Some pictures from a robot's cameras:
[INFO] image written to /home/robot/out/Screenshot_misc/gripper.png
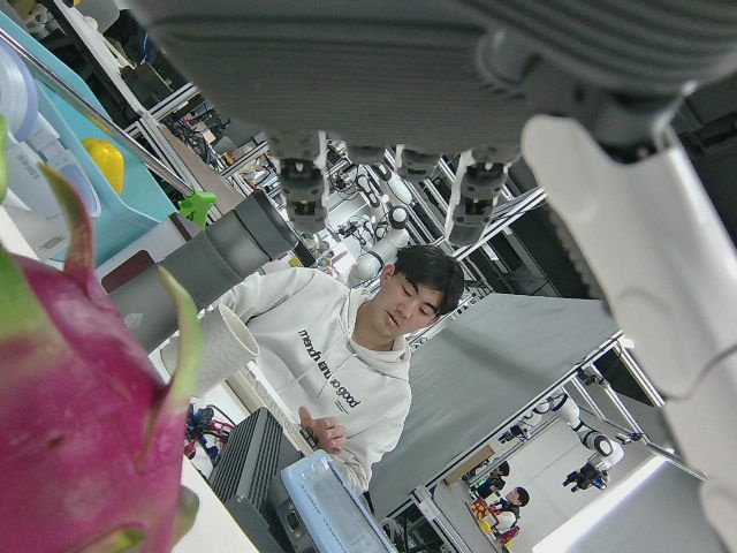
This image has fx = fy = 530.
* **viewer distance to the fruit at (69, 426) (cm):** 13.5
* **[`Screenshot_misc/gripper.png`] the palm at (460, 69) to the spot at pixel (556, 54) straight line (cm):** 1.9
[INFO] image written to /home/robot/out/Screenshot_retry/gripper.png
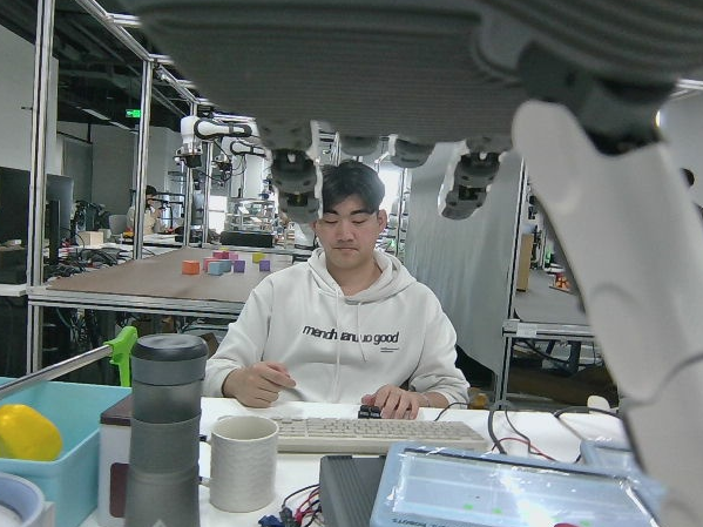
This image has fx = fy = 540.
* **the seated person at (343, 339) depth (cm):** 131.1
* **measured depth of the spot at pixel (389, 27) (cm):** 7.7
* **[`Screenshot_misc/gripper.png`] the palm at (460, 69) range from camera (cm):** 8.7
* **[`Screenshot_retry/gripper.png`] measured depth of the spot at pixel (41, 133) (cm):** 206.8
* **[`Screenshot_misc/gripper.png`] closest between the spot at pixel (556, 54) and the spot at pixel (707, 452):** spot at pixel (556, 54)
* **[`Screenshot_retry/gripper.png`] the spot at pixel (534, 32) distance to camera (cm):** 7.1
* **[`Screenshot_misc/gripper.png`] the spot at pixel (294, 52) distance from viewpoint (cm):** 8.6
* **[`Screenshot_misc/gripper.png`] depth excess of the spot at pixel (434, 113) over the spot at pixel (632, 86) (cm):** 2.5
